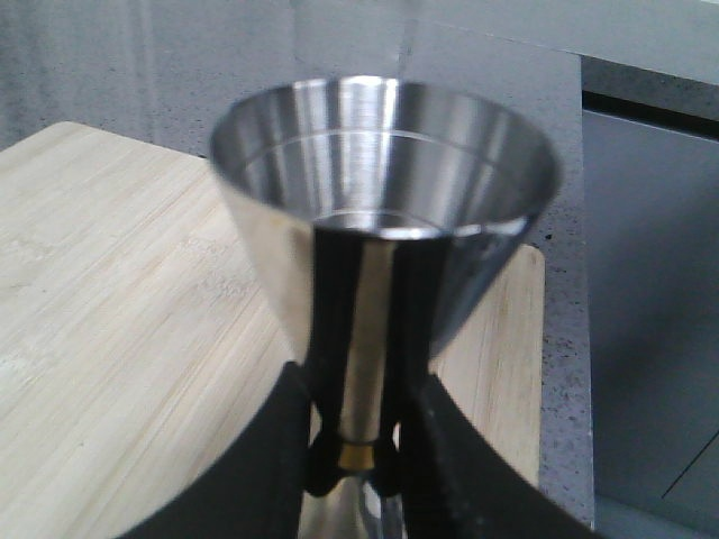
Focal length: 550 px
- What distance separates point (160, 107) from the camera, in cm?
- 39.2 cm from the camera.
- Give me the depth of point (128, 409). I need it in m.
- It's roughly 0.177 m from the lens.
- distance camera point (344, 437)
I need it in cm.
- 8.7 cm.
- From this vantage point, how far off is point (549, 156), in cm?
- I'd say 9.9 cm.
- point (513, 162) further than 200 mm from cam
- no
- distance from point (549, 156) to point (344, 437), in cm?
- 6.0 cm or so.
